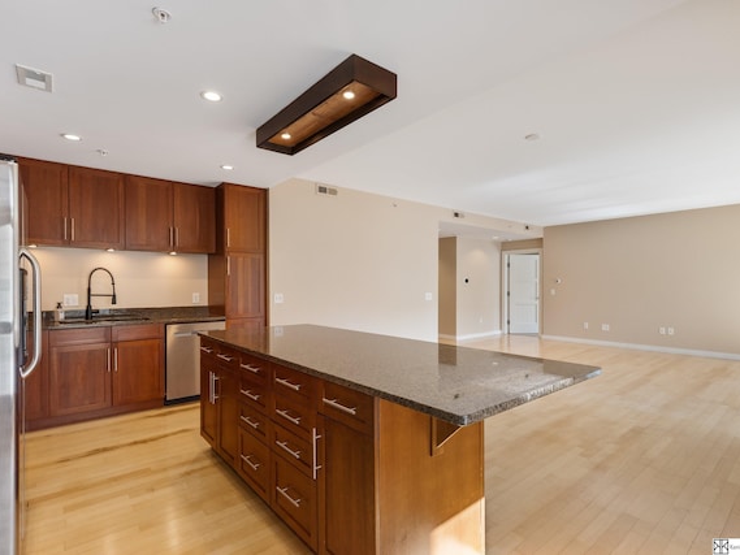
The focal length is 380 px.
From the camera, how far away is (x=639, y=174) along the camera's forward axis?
453 centimetres

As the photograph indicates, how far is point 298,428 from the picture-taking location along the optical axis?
1.70 metres

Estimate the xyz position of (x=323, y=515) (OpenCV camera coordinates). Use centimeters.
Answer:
(-20, 100, 157)

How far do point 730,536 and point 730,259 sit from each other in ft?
20.7

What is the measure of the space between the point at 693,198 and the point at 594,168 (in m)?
2.84

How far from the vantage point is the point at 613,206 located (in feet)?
20.8

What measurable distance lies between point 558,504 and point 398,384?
1.57m

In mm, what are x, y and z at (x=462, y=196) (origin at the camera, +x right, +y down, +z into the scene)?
(1378, -1207, 5686)

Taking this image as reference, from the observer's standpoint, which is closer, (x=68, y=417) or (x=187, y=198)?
(x=68, y=417)

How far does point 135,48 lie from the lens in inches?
67.8

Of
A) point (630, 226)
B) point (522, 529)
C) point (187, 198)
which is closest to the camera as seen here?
point (522, 529)

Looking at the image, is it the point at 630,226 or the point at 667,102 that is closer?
the point at 667,102

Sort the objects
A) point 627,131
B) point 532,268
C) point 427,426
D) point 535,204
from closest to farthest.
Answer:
point 427,426 < point 627,131 < point 535,204 < point 532,268

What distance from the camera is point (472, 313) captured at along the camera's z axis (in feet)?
27.9

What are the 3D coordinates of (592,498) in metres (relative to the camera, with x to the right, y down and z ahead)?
(1.31, 1.30, 2.25)

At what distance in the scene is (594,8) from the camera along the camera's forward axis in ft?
4.86

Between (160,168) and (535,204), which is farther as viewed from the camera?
(535,204)

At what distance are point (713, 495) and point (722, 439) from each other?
1122 mm

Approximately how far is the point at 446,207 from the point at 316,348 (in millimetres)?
4960

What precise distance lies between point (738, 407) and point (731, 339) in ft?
10.9

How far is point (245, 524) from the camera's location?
194 centimetres

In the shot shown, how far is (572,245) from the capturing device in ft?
27.0

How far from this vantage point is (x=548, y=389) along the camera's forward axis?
1.34 metres
